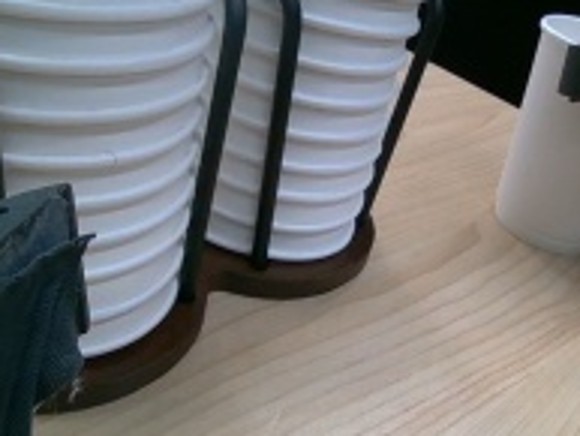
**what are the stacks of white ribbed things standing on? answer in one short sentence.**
they're standing on a dark brown base.

**In terms of distance from the camera, does point [130, 347] exceed the cup at pixel [572, 142]? Yes or no?**
No.

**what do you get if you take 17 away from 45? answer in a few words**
twenty-eight

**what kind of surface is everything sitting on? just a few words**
a light wooden tabletop

**Which has more distance from the camera: point [256, 302] or point [178, 142]?**
Point [256, 302].

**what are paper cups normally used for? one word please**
drinking

